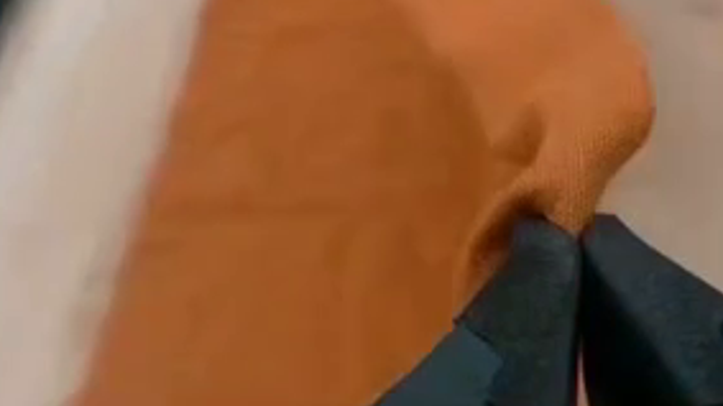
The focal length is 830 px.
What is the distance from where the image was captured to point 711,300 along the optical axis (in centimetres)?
7.7

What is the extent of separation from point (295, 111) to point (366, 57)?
0.167 feet

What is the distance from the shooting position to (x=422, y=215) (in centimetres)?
40.0

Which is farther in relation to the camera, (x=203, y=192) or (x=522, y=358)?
(x=203, y=192)

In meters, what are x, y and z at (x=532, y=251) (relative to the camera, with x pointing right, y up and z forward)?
(0.020, -0.006, 0.094)

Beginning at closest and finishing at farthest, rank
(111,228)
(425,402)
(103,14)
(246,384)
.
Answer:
(425,402)
(246,384)
(111,228)
(103,14)

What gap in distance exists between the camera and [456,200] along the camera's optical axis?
15.73 inches

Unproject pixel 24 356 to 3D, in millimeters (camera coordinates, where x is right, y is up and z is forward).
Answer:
(-148, -67, 406)

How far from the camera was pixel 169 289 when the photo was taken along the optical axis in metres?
0.41

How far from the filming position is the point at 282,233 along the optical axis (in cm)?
41.3

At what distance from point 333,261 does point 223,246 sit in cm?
5.6

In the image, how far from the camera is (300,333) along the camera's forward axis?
38.0 centimetres

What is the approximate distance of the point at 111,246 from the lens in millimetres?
430

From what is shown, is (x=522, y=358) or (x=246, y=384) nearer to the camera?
(x=522, y=358)

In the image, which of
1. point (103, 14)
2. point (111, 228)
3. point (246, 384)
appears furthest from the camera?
point (103, 14)

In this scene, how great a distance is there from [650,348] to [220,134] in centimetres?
40.0

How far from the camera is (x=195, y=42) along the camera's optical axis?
1.649 ft

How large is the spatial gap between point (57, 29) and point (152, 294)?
0.21 meters

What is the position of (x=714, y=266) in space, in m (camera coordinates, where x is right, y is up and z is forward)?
(0.155, -0.029, 0.350)

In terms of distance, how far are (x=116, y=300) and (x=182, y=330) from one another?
0.129ft

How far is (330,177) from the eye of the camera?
425mm

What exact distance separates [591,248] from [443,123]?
0.34 meters
